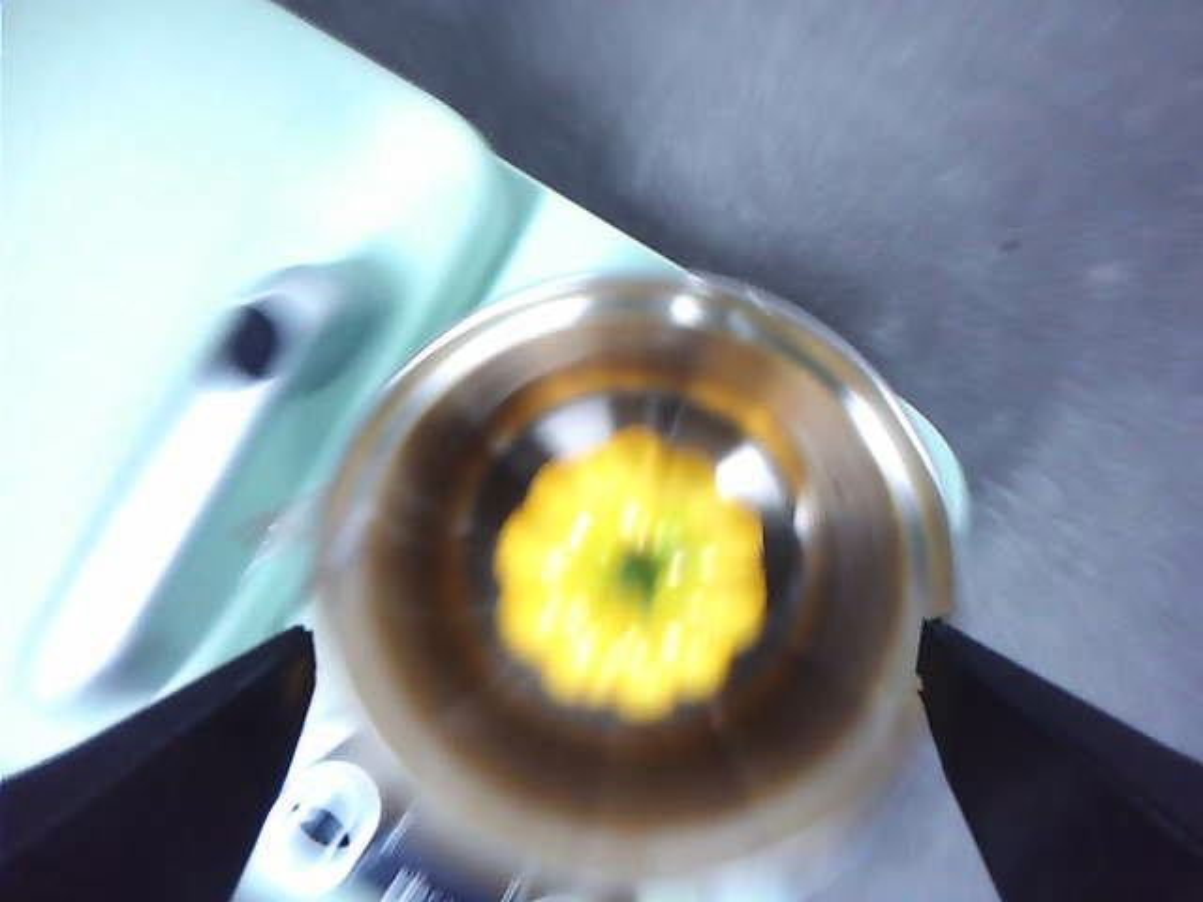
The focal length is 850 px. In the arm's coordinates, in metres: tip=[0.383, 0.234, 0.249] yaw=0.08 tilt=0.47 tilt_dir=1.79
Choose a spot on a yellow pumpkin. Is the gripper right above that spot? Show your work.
Yellow pumpkin: pixel (634, 570)
Where the gripper would land: (645, 595)
Error right in the picture: about -0.003 m
Error up in the picture: about 0.007 m
Picture right, in the arm's axes = (cos(yaw), sin(yaw)) = (cos(0.08), sin(0.08)) = (0.997, 0.080)
Picture up, in the arm's axes = (-sin(yaw), cos(yaw)) = (-0.080, 0.997)
Move = error right * picture right + error up * picture up = -0.003 * (0.997, 0.080) + 0.007 * (-0.080, 0.997) = (-0.004, 0.007) m
New position = tip + move = (0.383, 0.234) + (-0.004, 0.007) = (0.379, 0.241) m
Distance to move = sqrt((-0.004)^2 + 0.007^2) = 0.008 m
Lined up (within 0.02 m)? 0.008 < 0.02, so yes
